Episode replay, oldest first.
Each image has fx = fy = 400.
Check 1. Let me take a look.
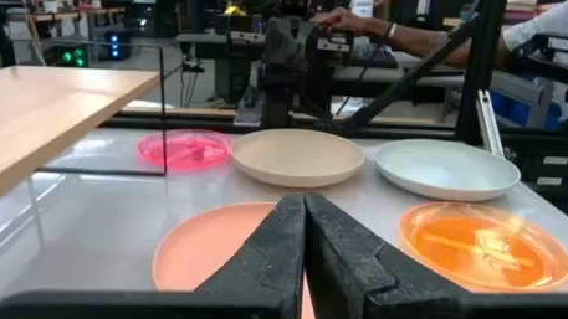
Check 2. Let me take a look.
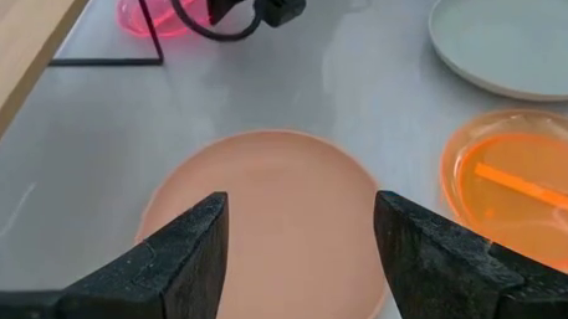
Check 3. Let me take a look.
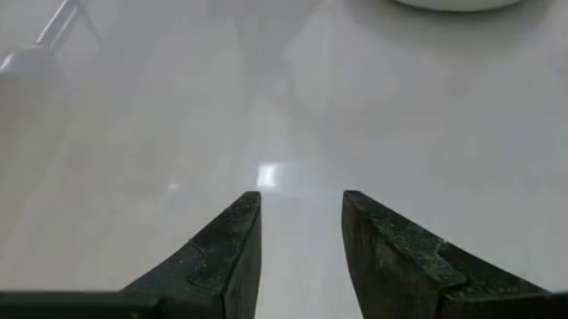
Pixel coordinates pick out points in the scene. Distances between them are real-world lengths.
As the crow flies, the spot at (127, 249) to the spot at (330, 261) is 12.7 cm.
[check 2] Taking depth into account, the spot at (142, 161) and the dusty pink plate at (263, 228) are 14.2 cm apart.
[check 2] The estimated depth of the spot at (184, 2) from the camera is 54.0 cm.
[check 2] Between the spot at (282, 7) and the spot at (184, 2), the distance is 20.8 cm.
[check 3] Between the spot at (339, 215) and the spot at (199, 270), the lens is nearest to the spot at (199, 270).
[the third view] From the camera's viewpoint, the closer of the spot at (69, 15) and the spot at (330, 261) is the spot at (330, 261).
